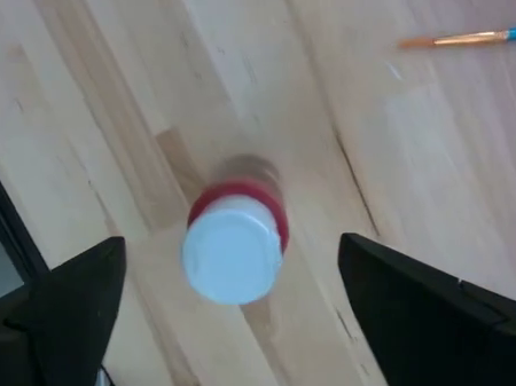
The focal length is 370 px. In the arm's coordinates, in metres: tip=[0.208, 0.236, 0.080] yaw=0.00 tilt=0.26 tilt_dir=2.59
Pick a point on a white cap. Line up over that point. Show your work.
White cap: pixel (234, 243)
Going straight down, the gripper lands at: (241, 253)
Gap right in the image ~ -0.001 m
Gap up in the image ~ 0.008 m
Image right, in the arm's axes = (cos(yaw), sin(yaw)) = (cos(0.00), sin(0.00)) = (1.000, 0.000)
Image up, in the arm's axes = (-sin(yaw), cos(yaw)) = (0.000, 1.000)
Move = gap right * image right + gap up * image up = -0.001 * (1.000, 0.000) + 0.008 * (0.000, 1.000) = (-0.001, 0.008) m
Target = tip + move = (0.208, 0.236) + (-0.001, 0.008) = (0.207, 0.244) m
Length of the move = sqrt((-0.001)**2 + 0.008**2) = 0.008 m
Lined up already (within 0.02 m)? 0.008 < 0.02, so yes
